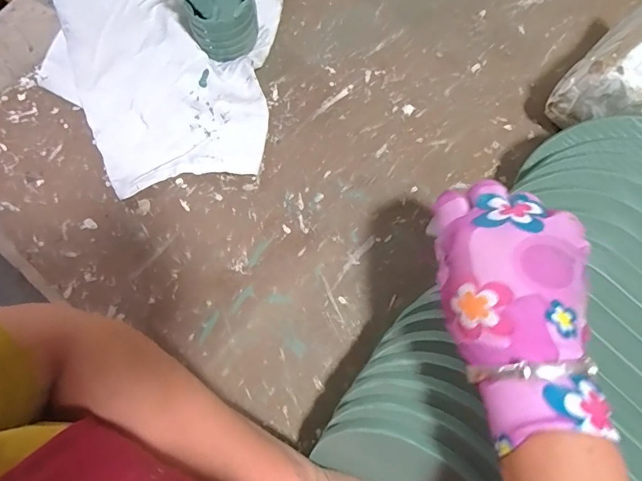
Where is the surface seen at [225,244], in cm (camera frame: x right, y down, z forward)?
(-9.2, 0.4, 40.8)

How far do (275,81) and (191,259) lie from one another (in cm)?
20.0

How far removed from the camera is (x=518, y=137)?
439 millimetres

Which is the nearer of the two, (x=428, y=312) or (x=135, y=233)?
(x=428, y=312)

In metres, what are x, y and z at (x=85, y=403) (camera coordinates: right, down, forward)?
(-0.145, 0.100, 0.262)

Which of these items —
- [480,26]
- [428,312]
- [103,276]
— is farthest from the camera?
[480,26]

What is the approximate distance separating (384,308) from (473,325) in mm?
161

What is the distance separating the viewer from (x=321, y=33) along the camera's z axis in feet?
1.452

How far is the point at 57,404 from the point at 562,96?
1.488 feet

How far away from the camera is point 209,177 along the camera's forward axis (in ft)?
1.366

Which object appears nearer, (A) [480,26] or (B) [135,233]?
(B) [135,233]

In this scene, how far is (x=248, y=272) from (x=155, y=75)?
222mm

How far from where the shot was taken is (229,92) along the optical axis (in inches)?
16.23

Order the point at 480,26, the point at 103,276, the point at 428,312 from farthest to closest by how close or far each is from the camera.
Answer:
the point at 480,26, the point at 103,276, the point at 428,312

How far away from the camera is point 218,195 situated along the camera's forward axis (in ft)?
1.367

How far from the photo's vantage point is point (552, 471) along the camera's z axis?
0.212 metres

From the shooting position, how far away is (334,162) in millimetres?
423

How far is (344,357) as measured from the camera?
39.6 cm

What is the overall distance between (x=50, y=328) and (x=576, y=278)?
1.024 feet

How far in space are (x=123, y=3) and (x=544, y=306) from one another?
45.5cm

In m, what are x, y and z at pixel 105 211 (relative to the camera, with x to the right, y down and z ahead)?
(-0.212, -0.028, 0.410)

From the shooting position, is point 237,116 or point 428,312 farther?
point 237,116

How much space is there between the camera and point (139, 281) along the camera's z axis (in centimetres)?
39.9
